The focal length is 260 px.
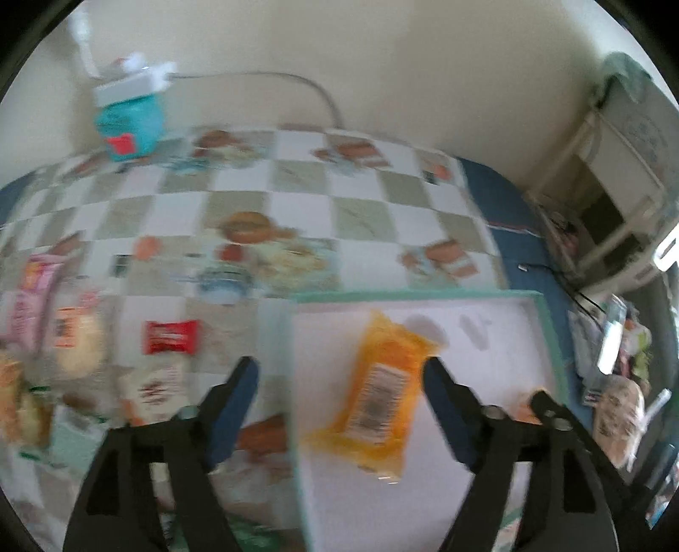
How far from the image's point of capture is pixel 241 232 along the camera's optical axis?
0.23 meters

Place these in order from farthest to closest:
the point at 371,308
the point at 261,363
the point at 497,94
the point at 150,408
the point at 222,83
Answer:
the point at 497,94 → the point at 222,83 → the point at 371,308 → the point at 261,363 → the point at 150,408

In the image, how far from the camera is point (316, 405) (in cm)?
17.4

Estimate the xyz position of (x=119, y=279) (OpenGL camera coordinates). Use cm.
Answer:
(-19.9, 1.1, -17.6)

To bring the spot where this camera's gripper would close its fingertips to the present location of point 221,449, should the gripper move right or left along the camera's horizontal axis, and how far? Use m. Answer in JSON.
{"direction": "left", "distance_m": 0.035}

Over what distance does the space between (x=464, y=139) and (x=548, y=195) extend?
27.2 centimetres

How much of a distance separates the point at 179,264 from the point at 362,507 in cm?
24.7

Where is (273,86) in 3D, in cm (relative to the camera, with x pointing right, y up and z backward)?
(-8.8, 27.8, -26.5)

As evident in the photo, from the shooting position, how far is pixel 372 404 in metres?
0.14

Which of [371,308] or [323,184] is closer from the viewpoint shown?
[371,308]

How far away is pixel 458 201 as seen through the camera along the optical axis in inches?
12.72

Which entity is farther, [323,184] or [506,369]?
[323,184]

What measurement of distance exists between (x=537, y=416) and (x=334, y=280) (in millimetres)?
203

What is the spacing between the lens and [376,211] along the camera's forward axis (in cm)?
27.5

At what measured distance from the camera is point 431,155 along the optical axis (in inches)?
13.76

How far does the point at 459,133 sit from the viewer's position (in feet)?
1.17

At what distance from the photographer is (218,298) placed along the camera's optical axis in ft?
0.64

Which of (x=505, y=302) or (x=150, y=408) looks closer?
(x=150, y=408)

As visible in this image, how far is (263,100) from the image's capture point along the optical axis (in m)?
0.28

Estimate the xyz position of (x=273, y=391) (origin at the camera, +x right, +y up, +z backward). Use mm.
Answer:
(-46, -71, -174)

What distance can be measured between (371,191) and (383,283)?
0.12 metres

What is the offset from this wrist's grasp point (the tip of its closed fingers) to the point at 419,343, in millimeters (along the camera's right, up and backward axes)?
(55, -1, -39)

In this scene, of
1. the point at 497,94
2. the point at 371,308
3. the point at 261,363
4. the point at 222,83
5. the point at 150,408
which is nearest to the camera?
the point at 150,408

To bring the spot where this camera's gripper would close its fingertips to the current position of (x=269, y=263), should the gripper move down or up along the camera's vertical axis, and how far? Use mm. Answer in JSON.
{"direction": "up", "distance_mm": 59}

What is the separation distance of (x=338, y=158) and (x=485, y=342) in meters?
0.28

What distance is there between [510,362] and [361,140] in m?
0.34

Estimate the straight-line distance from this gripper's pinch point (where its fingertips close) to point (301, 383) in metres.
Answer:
0.06
